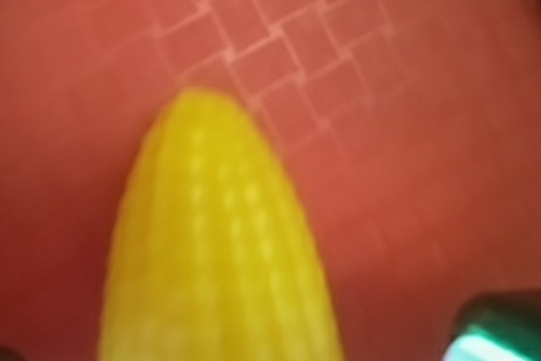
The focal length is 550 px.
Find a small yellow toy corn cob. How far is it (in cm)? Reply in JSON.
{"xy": [221, 310], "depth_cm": 5.8}
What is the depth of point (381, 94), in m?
0.086
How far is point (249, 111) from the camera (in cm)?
8.2
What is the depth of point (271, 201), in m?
0.063
